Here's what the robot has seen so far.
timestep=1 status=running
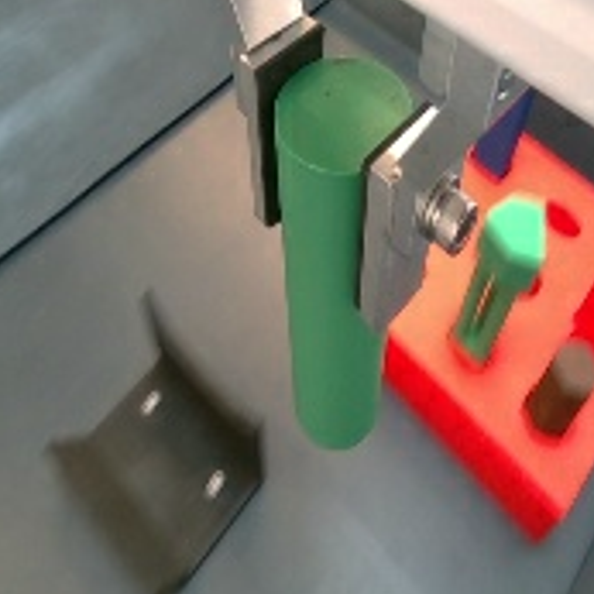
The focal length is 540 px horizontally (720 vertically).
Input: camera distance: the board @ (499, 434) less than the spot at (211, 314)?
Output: yes
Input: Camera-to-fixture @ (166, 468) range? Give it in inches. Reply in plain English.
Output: Relative to the camera, the fixture @ (166, 468) sits at a depth of 16.1 in.
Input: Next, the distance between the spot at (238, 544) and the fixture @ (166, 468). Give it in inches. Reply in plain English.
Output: The 3D distance between the spot at (238, 544) and the fixture @ (166, 468) comes to 2.8 in.
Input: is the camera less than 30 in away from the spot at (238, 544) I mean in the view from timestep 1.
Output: yes
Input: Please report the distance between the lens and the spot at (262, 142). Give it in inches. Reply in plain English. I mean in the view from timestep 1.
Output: The range from the camera to the spot at (262, 142) is 5.6 in.
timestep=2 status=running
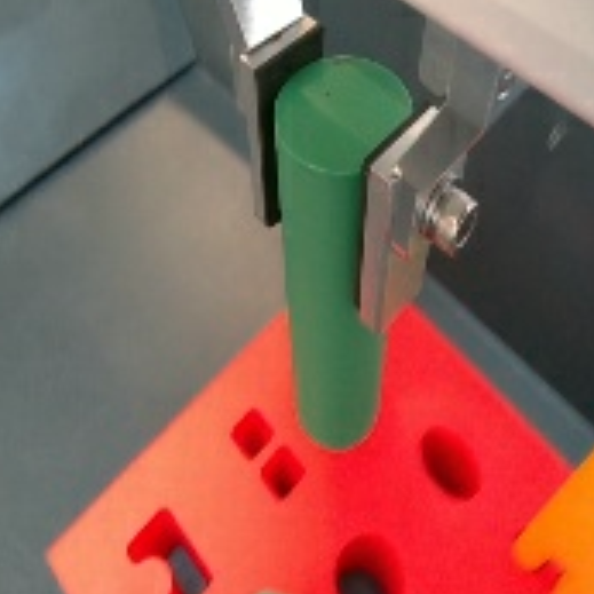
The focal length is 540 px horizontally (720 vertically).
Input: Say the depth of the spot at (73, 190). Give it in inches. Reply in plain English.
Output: The distance from the camera to the spot at (73, 190) is 17.8 in.
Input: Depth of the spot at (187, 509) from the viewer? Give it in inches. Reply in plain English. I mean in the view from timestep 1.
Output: The depth of the spot at (187, 509) is 15.5 in.
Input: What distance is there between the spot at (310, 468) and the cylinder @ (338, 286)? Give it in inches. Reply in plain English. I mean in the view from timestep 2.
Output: The direct distance between the spot at (310, 468) and the cylinder @ (338, 286) works out to 6.5 in.
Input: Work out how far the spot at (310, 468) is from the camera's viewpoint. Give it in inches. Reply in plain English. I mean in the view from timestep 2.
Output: The depth of the spot at (310, 468) is 11.5 in.
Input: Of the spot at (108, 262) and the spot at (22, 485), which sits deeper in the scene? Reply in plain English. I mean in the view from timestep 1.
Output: Checking the spot at (108, 262) against the spot at (22, 485), the farther from the camera turns out to be the spot at (108, 262).
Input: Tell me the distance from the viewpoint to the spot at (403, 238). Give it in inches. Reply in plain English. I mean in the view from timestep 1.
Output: Measured from the camera, the spot at (403, 238) is 4.6 in away.
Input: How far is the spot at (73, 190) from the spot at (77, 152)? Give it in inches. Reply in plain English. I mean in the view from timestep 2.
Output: The segment joining the spot at (73, 190) and the spot at (77, 152) has a length of 1.4 in.
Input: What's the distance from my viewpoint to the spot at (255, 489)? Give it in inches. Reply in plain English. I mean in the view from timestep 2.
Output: The estimated depth of the spot at (255, 489) from the camera is 11.3 in.
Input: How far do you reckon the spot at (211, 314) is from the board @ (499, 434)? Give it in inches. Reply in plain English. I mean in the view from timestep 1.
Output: The real-world distance between the spot at (211, 314) and the board @ (499, 434) is approximately 10.0 in.
